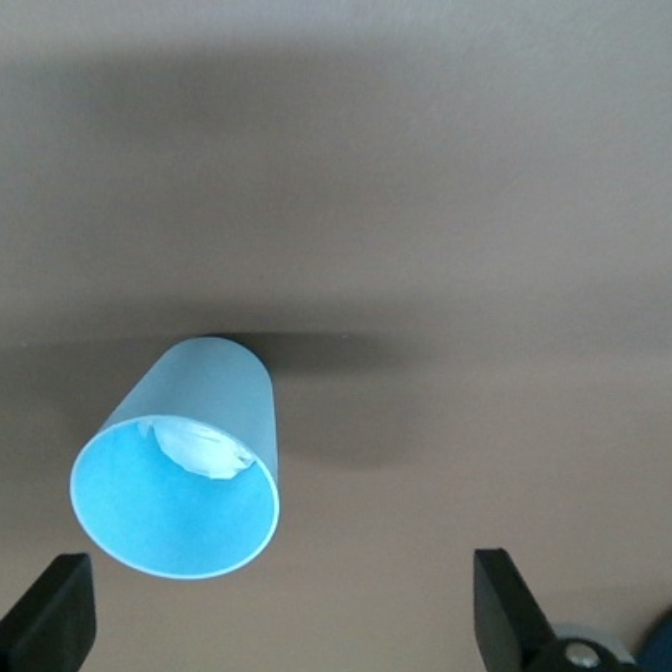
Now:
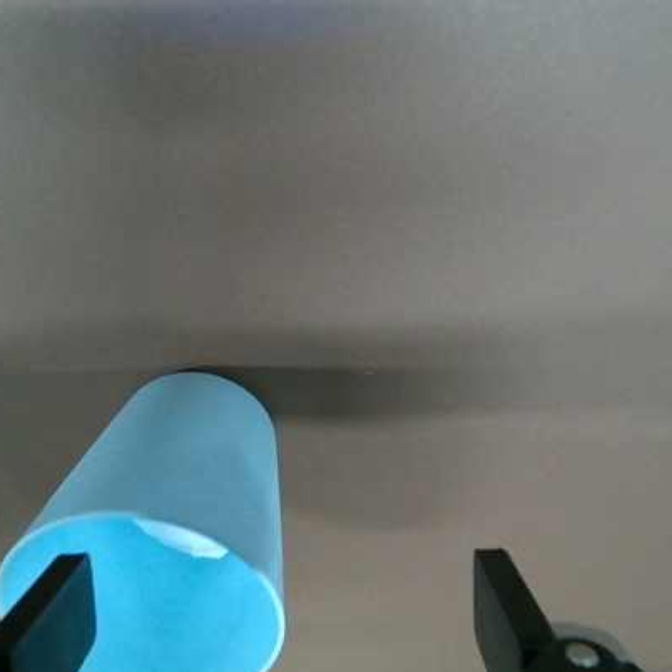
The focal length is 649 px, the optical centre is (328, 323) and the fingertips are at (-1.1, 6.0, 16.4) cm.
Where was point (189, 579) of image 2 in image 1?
[206, 494]
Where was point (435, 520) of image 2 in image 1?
[407, 457]
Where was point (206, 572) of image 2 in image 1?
[219, 489]
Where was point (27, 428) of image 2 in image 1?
[76, 386]
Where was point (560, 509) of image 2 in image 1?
[512, 444]
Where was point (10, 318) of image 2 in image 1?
[65, 297]
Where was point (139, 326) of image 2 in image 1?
[165, 302]
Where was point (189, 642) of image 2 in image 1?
[205, 536]
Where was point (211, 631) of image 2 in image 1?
[222, 528]
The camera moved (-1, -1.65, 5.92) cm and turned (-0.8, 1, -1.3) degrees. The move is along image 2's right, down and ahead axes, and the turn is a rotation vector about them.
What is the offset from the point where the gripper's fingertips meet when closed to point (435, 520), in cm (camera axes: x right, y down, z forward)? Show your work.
Match in image 1: (407, 457)
Lens distortion: small
Corrected for the turn = (407, 457) rotated by (0.8, -1, 1.3) degrees = (392, 449)
Parallax in y = 449 - 520 = -71 px
Pixels from centre = 449 - 323 = 126 px
Depth = (focal length · move down - pixels from centre · move ahead) / parallax = (649 · (-1.65) - 126 · 5.92) / (-71) = (-1070.85 - 745.92) / (-71) = -1816.77 / (-71) = 25.6 cm
Right of the camera = (x - centre x) · depth / focal length = (435 - 328) · 25.6 / 649 = 4.2 cm
Down from the camera = (y - centre y) · depth / focal length = (520 - 323) · 25.6 / 649 = 7.8 cm
From the fingertips = (right, down, depth) - fingertips = (4.2, 7.8, 25.6) - (-1.1, 6.0, 16.4) = (5.3, 1.8, 9.2) cm
Is that point where the fingertips would close? no
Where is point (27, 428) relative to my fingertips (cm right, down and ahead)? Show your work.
Match in image 1: (76, 386)
Lens distortion: small
Corrected for the turn = (76, 386) rotated by (0.8, -1, 1.3) degrees = (62, 371)
Parallax in y = 371 - 428 = -57 px
Pixels from centre = 371 - 323 = 48 px
Depth = (focal length · move down - pixels from centre · move ahead) / parallax = (649 · (-1.65) - 48 · 5.92) / (-57) = (-1070.85 - 284.16) / (-57) = -1355.01 / (-57) = 23.8 cm
Right of the camera = (x - centre x) · depth / focal length = (27 - 328) · 23.8 / 649 = -11.0 cm
Down from the camera = (y - centre y) · depth / focal length = (428 - 323) · 23.8 / 649 = 3.9 cm
From the fingertips = (right, down, depth) - fingertips = (-11.0, 3.9, 23.8) - (-1.1, 6.0, 16.4) = (-9.9, -2.1, 7.4) cm
Is that point where the fingertips would close? no
